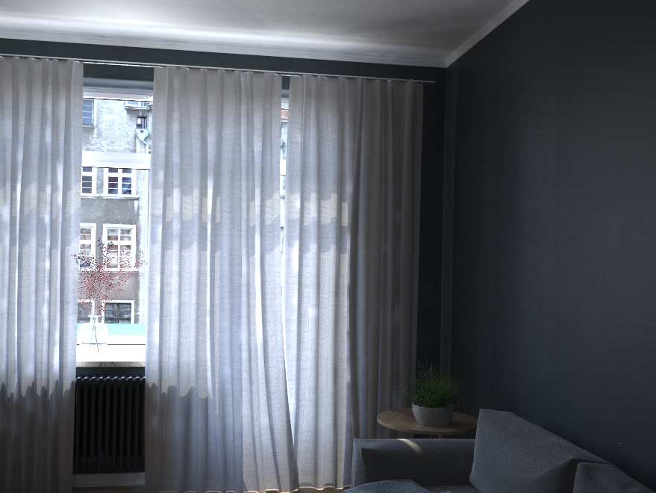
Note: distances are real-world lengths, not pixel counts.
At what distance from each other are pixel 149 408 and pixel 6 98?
2.17 meters

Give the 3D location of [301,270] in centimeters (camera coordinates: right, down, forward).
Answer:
(-17, 16, 440)

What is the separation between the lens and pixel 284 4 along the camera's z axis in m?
3.83

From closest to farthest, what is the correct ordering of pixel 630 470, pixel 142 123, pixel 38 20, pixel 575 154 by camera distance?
pixel 630 470, pixel 575 154, pixel 38 20, pixel 142 123

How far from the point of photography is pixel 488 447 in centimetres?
307

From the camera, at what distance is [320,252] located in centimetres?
444

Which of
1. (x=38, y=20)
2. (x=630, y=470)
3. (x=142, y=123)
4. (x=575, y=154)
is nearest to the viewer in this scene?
(x=630, y=470)

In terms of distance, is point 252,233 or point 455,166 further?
point 455,166

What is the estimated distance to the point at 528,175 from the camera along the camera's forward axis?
3.56 m

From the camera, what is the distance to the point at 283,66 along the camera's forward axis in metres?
4.64

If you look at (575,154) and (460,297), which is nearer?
(575,154)

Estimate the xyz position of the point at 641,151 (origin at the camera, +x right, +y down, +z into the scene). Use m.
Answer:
(1.23, -0.37, 2.64)

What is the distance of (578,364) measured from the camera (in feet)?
9.96

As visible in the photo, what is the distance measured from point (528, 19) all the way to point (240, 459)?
315cm

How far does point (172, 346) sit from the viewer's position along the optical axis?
4294 mm

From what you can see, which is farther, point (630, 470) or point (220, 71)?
point (220, 71)

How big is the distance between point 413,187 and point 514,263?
111 cm

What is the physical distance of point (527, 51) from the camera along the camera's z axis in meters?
3.62

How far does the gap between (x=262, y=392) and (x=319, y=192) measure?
1388 mm

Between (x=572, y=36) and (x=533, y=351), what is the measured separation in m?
1.56

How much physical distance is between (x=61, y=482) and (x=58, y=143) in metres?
2.15

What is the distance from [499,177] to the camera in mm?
3912

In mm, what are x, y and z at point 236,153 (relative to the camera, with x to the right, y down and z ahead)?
(-605, -611, 4350)
